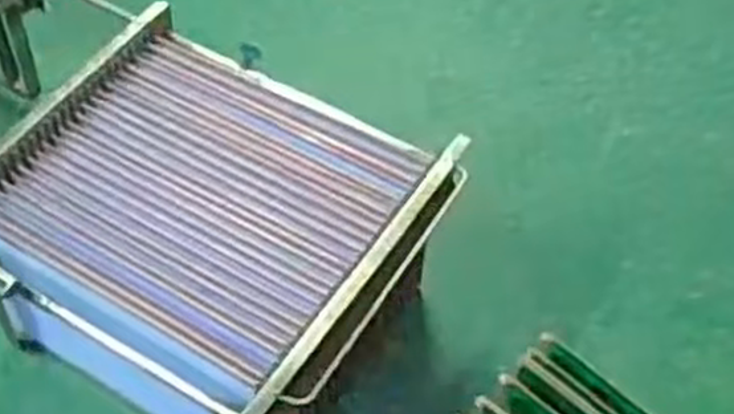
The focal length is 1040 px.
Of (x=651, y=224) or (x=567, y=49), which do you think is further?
(x=567, y=49)

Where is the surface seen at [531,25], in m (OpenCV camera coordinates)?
(0.274, -0.301, 1.748)

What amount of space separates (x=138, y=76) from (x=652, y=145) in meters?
0.791

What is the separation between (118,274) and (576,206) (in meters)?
0.710

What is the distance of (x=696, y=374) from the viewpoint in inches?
51.17

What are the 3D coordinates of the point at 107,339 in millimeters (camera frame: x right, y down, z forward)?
(-266, 136, 1050)

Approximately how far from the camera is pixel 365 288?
102.4 centimetres

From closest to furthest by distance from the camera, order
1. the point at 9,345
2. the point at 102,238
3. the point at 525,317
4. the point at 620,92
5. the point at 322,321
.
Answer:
the point at 322,321, the point at 102,238, the point at 9,345, the point at 525,317, the point at 620,92

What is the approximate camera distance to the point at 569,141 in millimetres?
1586

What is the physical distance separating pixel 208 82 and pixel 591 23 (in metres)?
0.787

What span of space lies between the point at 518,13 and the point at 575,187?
0.378m

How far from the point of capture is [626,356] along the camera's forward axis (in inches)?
51.27

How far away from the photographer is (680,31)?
1.784 m

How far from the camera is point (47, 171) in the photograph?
1.151m

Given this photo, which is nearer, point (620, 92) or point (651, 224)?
point (651, 224)

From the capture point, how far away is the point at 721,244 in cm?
147.5

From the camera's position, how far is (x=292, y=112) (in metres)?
1.213

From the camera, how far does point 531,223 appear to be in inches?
59.73

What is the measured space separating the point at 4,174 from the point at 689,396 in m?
0.850

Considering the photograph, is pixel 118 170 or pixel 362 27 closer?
pixel 118 170

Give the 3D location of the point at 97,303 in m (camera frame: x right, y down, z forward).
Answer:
(-0.286, 0.102, 1.083)

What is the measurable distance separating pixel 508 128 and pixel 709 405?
1.759 feet

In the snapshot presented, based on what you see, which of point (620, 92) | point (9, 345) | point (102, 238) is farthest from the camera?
point (620, 92)
